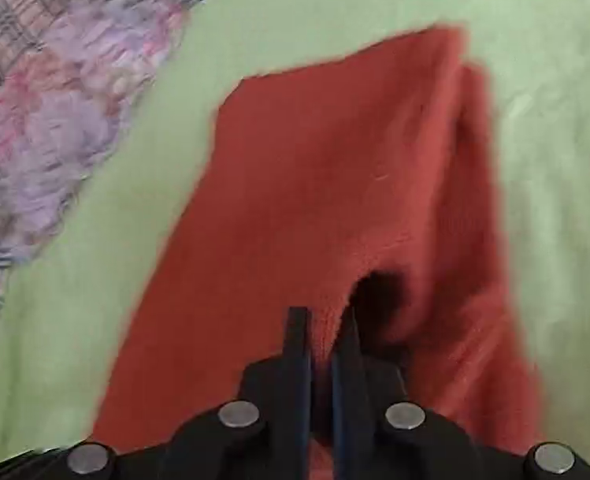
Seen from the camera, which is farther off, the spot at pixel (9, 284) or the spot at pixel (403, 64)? spot at pixel (9, 284)
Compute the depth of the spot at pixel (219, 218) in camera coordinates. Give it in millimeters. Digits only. 322
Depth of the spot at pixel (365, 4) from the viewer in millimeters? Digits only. 414
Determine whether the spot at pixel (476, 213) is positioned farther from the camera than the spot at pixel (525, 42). Nope
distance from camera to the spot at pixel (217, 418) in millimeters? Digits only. 81
